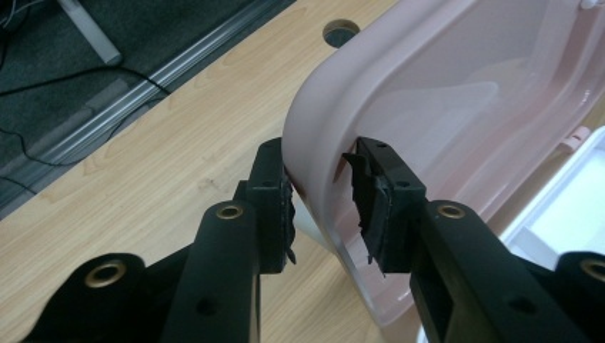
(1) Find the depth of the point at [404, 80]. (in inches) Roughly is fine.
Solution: It's 7 inches away.
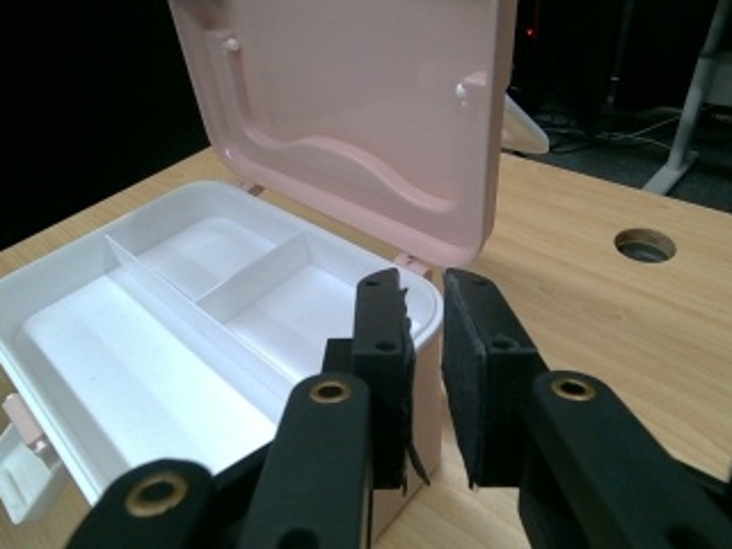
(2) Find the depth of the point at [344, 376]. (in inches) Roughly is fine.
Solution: It's 3 inches away.
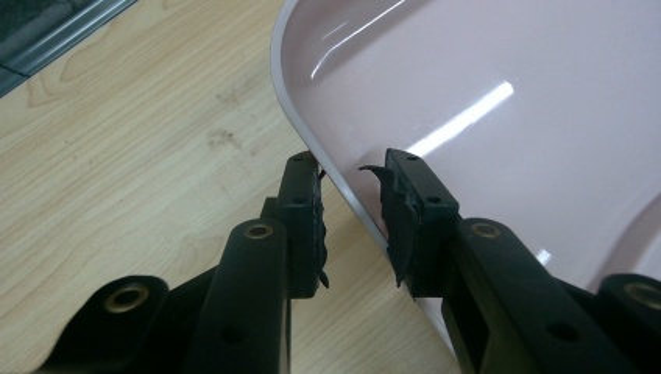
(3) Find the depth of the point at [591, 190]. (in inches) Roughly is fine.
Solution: It's 8 inches away.
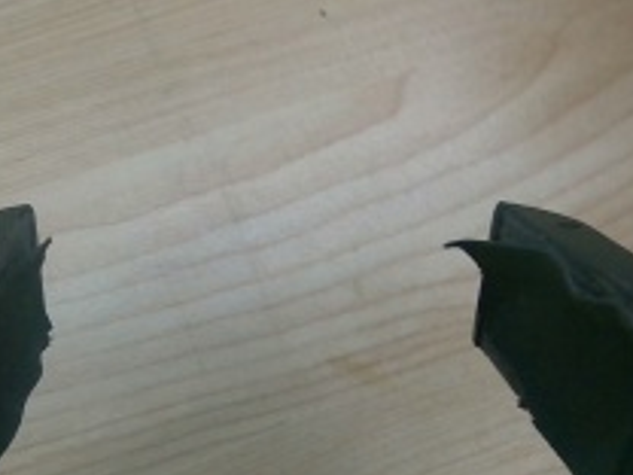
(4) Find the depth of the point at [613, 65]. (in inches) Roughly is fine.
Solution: It's 8 inches away.
